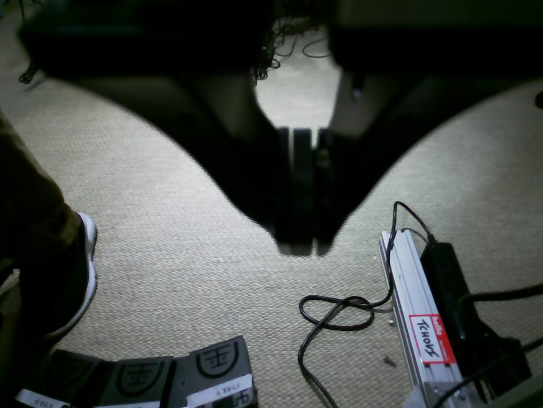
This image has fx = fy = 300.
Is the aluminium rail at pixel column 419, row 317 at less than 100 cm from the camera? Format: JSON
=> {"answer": true}
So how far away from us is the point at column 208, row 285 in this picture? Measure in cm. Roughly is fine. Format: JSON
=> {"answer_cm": 65}
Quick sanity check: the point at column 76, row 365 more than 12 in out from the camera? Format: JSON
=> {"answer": true}
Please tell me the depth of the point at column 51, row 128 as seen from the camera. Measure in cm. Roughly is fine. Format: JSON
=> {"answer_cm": 116}
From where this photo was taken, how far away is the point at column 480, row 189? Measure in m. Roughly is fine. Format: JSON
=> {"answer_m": 0.76}
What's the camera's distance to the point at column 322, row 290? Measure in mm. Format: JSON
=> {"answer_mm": 621}
